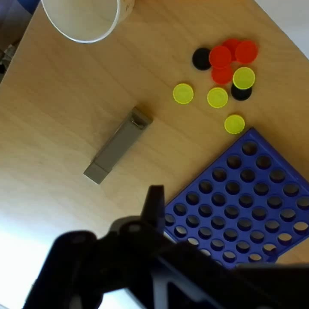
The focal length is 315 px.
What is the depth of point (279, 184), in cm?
50.9
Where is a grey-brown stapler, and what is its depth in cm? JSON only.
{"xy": [119, 144], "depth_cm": 50.6}
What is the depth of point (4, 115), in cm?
56.2
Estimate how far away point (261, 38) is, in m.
0.444
